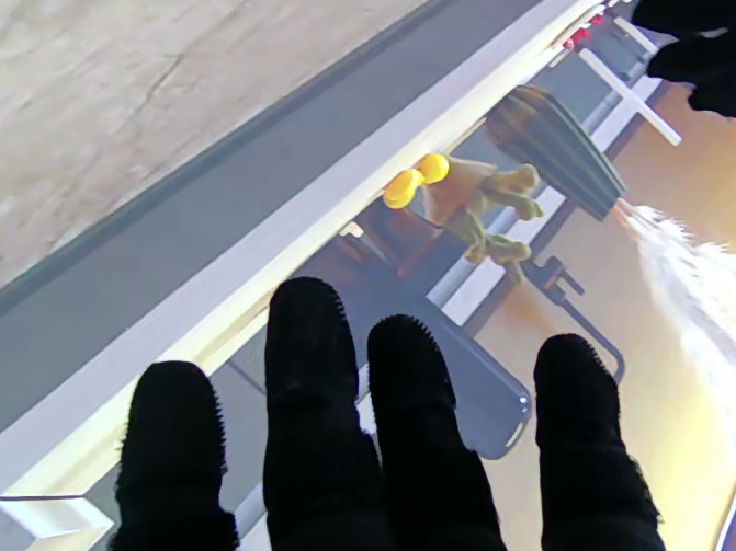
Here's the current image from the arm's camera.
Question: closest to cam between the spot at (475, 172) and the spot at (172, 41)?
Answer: The spot at (172, 41).

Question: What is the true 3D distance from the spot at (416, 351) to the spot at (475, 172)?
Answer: 61.1 cm.

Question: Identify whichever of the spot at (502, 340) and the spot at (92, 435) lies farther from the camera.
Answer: The spot at (502, 340).

